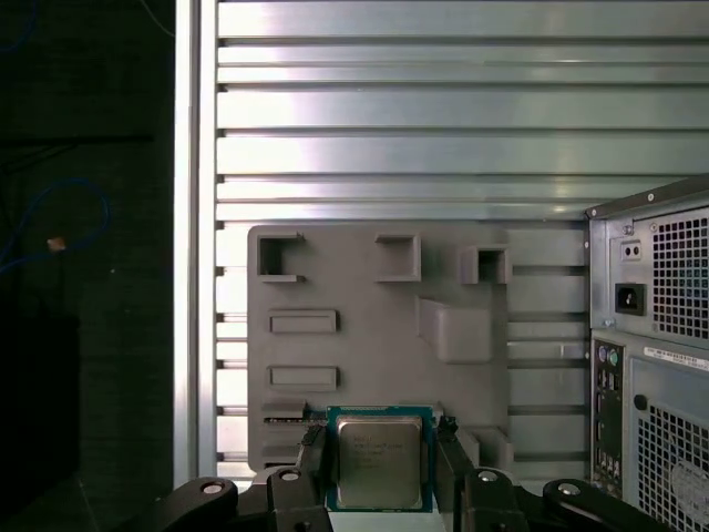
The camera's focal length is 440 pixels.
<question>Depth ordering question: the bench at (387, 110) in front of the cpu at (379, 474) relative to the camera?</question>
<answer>No.</answer>
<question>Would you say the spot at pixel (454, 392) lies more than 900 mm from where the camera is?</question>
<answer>No.</answer>
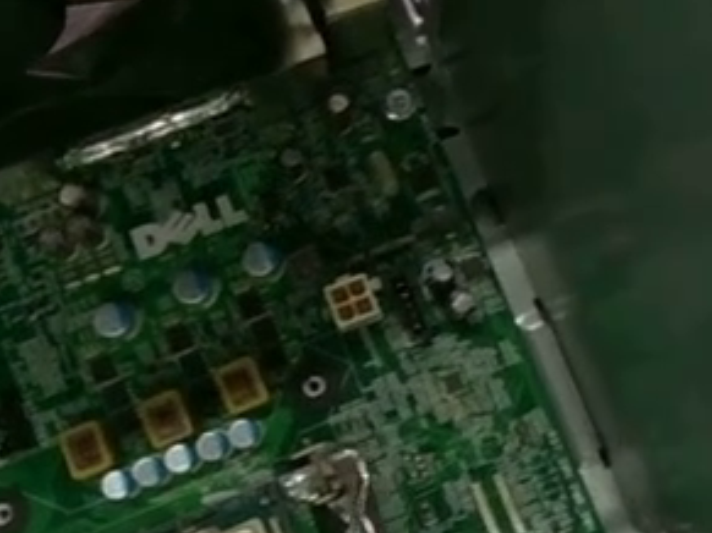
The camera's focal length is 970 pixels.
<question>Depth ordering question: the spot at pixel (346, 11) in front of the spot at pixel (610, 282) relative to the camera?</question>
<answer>No.</answer>
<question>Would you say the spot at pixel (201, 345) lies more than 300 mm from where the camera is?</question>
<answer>No.</answer>
